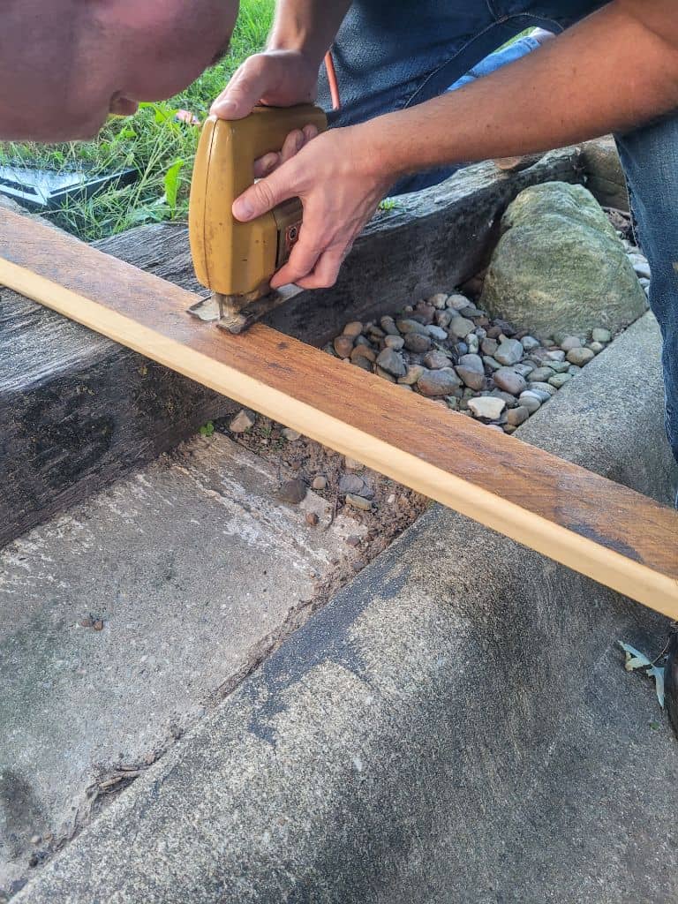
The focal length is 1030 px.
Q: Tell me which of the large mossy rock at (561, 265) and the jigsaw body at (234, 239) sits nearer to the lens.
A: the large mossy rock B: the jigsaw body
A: B
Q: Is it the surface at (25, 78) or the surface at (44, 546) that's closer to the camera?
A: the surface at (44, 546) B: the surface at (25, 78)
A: B
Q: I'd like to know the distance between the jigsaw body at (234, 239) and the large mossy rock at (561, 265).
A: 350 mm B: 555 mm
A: B
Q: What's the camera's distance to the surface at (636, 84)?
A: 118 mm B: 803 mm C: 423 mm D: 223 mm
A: B
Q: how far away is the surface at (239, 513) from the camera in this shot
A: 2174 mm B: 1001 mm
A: B
